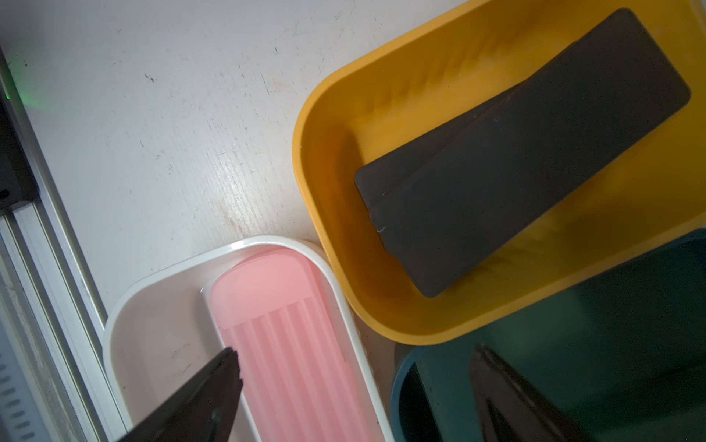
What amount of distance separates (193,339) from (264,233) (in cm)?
10.7

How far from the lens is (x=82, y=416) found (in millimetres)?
231

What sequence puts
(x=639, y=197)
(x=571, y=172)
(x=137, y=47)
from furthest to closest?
(x=137, y=47) > (x=639, y=197) > (x=571, y=172)

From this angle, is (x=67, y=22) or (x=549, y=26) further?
(x=67, y=22)

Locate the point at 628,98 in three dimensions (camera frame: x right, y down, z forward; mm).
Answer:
(165, -67, 148)

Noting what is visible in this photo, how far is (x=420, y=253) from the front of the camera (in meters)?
0.15

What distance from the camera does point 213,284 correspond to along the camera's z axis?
204 mm

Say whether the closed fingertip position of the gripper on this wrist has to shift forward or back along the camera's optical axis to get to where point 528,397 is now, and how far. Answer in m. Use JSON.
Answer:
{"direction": "back", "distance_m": 0.031}

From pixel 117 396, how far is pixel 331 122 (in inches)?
8.88

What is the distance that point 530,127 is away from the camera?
0.496 feet

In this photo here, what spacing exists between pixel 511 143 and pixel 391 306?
4.80 inches

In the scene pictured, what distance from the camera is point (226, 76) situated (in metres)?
0.21

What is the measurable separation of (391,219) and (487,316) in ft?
0.25

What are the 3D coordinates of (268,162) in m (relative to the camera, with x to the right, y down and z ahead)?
(-0.073, -0.045, 0.215)

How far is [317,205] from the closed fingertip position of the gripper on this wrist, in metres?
0.09

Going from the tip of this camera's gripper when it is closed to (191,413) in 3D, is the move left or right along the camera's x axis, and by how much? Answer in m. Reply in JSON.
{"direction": "left", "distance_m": 0.045}

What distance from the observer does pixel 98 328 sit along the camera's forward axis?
0.748 feet

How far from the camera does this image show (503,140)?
15.2 cm

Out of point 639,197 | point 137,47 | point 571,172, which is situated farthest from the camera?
point 137,47

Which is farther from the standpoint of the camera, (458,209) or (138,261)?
(138,261)

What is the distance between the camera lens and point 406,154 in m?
0.18

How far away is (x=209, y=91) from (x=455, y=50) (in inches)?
7.91

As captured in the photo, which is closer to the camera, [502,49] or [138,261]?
[502,49]

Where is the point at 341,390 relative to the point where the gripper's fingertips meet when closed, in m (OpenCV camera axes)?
(-0.011, 0.079, 0.106)

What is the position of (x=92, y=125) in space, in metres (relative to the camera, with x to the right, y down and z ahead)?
(-0.233, -0.077, 0.220)

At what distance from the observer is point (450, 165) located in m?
0.15
